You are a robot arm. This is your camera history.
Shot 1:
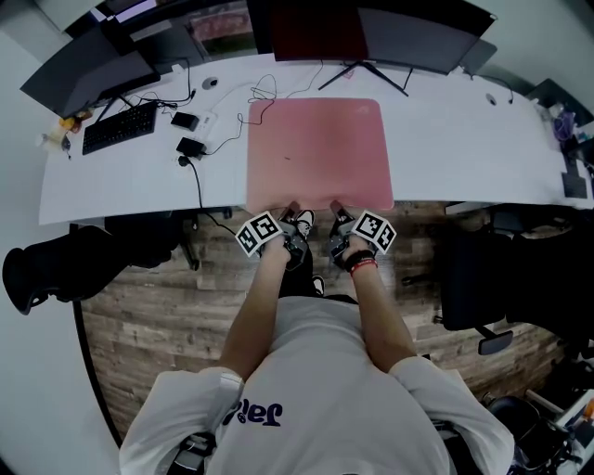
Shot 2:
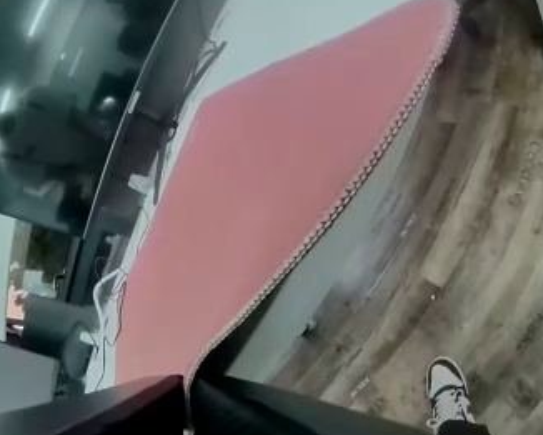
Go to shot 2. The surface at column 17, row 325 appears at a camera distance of 876 millimeters.
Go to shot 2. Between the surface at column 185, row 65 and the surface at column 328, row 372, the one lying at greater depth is the surface at column 328, row 372.
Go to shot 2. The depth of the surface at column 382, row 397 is 688 millimeters.
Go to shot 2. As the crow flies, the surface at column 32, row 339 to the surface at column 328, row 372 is 1067 millimeters.
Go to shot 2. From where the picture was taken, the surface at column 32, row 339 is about 531 millimeters away.
